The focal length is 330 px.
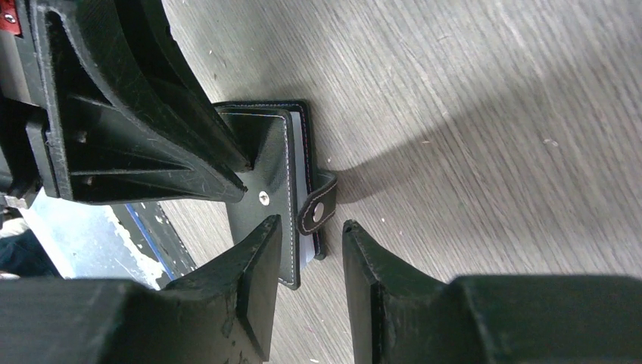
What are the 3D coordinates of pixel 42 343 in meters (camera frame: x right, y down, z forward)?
(-0.026, 0.015, 0.031)

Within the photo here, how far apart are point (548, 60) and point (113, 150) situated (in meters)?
0.175

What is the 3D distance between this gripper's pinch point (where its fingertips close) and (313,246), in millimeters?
61

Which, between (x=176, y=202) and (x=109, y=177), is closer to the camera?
(x=109, y=177)

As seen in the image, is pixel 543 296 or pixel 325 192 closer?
pixel 543 296

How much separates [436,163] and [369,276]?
0.088 meters

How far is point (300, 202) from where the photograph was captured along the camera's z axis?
18.0cm

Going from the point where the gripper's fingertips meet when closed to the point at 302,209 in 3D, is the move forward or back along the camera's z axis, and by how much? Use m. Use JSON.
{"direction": "forward", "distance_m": 0.021}

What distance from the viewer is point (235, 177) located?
0.171m

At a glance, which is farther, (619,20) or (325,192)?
(325,192)

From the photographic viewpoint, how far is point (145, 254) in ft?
1.257

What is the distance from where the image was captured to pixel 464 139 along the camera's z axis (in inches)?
5.55

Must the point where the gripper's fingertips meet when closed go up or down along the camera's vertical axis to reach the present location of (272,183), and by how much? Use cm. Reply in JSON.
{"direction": "up", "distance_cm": 1.9}

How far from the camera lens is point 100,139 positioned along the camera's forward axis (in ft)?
0.447

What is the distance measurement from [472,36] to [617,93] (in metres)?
0.052

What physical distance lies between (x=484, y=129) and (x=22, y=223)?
1202 mm

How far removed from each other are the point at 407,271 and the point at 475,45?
94 millimetres

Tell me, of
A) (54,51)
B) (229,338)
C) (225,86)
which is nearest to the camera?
(229,338)

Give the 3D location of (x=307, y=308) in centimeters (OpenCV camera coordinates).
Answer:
(-0.7, 9.4, 25.2)

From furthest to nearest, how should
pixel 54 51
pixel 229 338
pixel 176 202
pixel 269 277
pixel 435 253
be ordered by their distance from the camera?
pixel 176 202, pixel 435 253, pixel 269 277, pixel 54 51, pixel 229 338

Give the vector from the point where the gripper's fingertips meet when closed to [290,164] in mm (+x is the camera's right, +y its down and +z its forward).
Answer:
(-11, -29, 21)

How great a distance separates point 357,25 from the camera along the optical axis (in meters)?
0.148

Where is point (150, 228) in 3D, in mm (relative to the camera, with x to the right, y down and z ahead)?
(-184, 47, 359)

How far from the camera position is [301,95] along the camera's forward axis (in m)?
0.180

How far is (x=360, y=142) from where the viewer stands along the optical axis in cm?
17.0

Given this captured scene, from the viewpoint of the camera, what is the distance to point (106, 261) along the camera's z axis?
481 mm

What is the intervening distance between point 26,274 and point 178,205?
86.8cm
